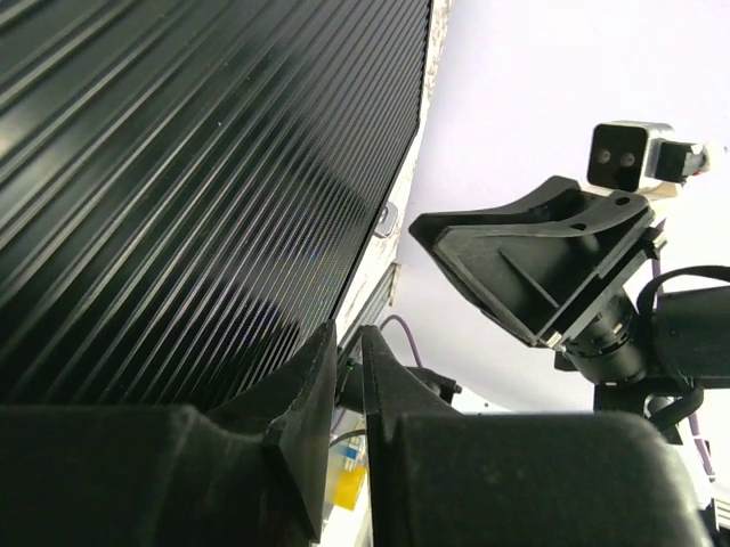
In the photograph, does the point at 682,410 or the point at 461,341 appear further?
the point at 461,341

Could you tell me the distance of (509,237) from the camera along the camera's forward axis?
0.23 metres

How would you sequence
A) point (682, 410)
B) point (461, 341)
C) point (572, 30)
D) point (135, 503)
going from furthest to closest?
point (461, 341)
point (572, 30)
point (682, 410)
point (135, 503)

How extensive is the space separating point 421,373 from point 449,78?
446 mm

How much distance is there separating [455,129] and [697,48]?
33.1 cm

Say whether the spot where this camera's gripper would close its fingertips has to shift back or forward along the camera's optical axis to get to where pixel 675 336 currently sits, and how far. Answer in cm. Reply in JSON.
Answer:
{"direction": "forward", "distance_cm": 12.7}

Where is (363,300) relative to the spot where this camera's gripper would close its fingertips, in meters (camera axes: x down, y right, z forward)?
(0.011, 0.000, 0.485)

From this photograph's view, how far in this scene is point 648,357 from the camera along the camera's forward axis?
29.8 centimetres

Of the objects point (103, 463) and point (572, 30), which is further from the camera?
point (572, 30)

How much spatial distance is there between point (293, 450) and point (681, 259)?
31.39 inches

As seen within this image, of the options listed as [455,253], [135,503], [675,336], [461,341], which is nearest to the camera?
[135,503]

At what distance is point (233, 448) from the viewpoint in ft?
0.14

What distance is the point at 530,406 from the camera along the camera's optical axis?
34.95 inches

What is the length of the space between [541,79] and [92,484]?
0.75m

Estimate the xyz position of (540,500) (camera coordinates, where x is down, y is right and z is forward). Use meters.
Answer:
(0.015, 0.012, 0.030)

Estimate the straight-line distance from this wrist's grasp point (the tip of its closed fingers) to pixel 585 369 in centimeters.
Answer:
23.2

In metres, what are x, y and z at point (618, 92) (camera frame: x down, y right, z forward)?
(-0.268, 0.360, 0.636)

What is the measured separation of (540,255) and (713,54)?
0.59m

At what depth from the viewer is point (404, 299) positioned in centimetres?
87.1

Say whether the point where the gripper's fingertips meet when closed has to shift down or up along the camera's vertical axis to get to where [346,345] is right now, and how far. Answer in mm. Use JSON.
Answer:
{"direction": "down", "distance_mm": 72}

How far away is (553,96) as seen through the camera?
658mm

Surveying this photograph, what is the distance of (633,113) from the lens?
64.0 centimetres

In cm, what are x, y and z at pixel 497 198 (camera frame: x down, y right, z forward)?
(-13.3, 21.5, 74.0)

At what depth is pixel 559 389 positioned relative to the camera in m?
0.86

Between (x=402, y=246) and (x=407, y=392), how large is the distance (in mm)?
742

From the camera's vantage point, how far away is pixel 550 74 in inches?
25.50

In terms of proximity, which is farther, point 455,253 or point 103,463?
point 455,253
